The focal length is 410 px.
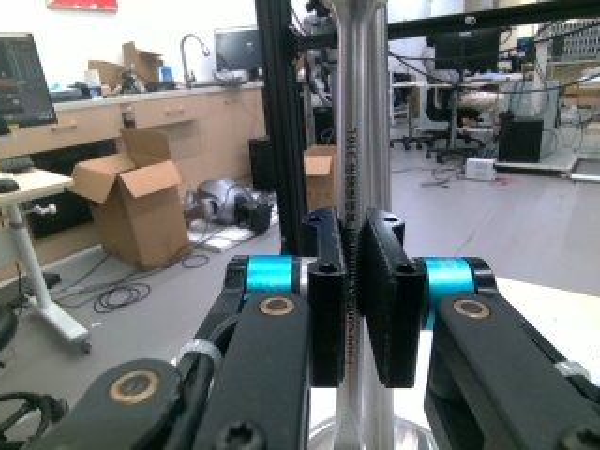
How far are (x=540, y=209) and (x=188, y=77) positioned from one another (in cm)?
256.0

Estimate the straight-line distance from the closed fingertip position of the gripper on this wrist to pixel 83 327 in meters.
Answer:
1.65

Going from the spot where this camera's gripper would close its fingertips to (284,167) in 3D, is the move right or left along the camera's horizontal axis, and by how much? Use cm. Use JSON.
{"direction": "left", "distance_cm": 6.5}

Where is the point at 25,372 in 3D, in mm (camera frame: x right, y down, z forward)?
(-946, 508, 1414)

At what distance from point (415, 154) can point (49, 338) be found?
341.1cm

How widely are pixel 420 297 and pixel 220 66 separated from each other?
3.39 metres

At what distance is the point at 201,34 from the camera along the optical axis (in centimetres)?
319.6

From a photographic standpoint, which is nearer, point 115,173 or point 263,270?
point 263,270

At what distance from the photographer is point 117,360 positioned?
1432 millimetres

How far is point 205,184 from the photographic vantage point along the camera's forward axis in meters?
2.50

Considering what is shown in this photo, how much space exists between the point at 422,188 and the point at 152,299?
6.709 ft

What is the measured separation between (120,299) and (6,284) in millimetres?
651

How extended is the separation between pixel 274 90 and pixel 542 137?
269.1cm

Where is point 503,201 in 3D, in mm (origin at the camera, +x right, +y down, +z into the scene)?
(1320, -152, 2600)

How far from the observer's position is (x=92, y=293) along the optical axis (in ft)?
6.21

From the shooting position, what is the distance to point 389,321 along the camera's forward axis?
0.08m

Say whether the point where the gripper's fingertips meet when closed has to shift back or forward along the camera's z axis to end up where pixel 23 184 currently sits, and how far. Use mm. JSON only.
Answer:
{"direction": "forward", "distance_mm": 1177}

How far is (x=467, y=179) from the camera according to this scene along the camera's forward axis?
10.242 ft

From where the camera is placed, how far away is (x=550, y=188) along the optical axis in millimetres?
2757

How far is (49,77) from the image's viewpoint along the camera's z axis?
246.2cm

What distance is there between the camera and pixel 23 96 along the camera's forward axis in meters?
1.47

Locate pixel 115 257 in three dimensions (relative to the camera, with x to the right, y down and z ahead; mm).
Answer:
(-1006, 179, 2238)

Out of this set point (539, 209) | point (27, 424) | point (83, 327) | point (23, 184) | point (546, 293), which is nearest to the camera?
point (546, 293)

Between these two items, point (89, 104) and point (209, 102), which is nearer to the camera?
point (89, 104)

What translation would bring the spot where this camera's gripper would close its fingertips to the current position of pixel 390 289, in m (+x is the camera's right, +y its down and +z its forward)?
(0.006, 0.005, -0.033)

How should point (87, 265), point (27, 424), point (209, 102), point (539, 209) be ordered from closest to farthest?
point (27, 424)
point (87, 265)
point (539, 209)
point (209, 102)

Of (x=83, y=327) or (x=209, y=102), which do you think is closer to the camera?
(x=83, y=327)
